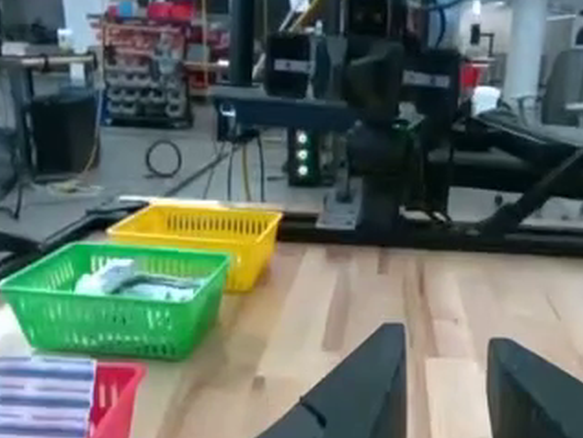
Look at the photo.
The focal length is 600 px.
### what depth is the spot at column 346, row 232 at
Approximately 57.6 cm.

### what is distance of the spot at column 333, row 289 to the camera
Roughly 47.1 cm from the viewpoint.

### In terms of depth, which comes first from the camera: the spot at column 341, row 284 or the spot at column 429, row 322?
The spot at column 429, row 322.

### Judging from the image, how far is the spot at column 346, row 232 from the spot at column 333, row 289?
Looks like 11.5 cm.

### What's the range from the camera to the spot at column 175, row 376?
That's 37.0 cm.

### How much distance separates the camera from the spot at column 528, row 424?
The spot at column 528, row 424 sits about 7.7 cm away.

### Work out how far the spot at column 184, row 400 is from the camera's viewpoint.
34.6 cm, roughly.

